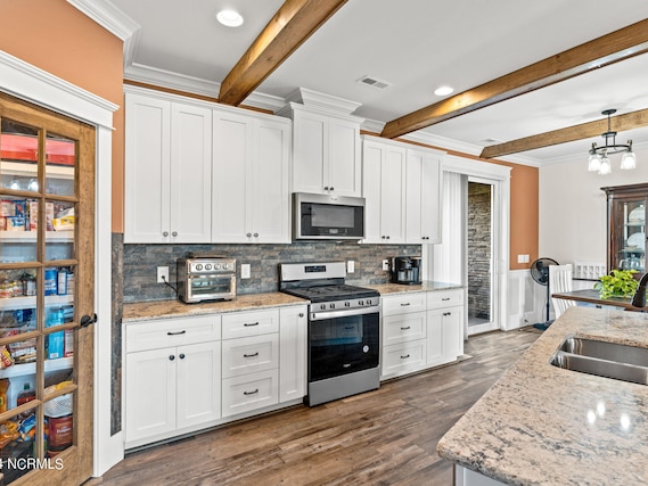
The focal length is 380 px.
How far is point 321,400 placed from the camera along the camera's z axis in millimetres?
3115

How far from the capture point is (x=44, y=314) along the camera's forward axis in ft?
6.40

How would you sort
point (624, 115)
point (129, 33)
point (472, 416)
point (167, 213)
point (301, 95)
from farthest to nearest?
point (624, 115) > point (301, 95) > point (167, 213) > point (129, 33) > point (472, 416)

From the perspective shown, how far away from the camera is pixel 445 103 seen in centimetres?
357

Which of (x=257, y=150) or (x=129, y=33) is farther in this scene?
(x=257, y=150)

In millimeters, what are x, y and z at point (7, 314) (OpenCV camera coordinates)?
(-1471, 334, 1781)

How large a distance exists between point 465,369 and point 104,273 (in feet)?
11.6

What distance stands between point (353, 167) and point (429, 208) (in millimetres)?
1187

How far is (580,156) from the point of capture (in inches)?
220

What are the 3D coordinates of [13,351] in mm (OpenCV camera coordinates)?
(-1473, 513, 1816)

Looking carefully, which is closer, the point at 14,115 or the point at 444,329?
the point at 14,115

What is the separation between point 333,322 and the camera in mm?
3177

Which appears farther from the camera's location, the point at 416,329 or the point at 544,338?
the point at 416,329

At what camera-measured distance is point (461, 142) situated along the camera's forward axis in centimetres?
505

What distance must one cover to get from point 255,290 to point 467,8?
2609 mm

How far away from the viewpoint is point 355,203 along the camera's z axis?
12.1 feet

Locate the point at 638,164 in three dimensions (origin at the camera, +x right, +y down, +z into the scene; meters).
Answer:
(4.20, -1.05, 5.09)

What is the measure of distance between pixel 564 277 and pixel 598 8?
395 cm

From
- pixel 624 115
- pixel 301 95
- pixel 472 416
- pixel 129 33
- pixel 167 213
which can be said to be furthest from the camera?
pixel 624 115

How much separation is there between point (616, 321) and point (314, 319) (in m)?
1.98

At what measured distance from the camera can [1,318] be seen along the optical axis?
175 cm

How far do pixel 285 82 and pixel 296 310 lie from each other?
1875mm

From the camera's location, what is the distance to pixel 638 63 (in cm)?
283
